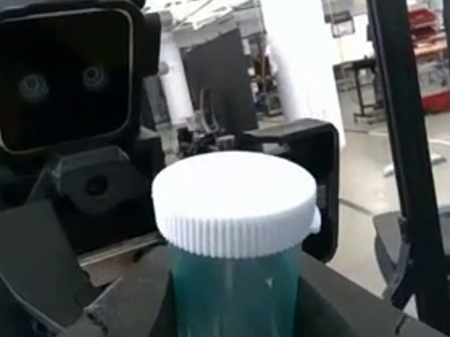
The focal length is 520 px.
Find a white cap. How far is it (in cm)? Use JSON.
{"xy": [234, 195], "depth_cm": 8.5}
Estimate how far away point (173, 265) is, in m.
0.090
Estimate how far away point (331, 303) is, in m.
0.079
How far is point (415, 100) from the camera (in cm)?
63.1
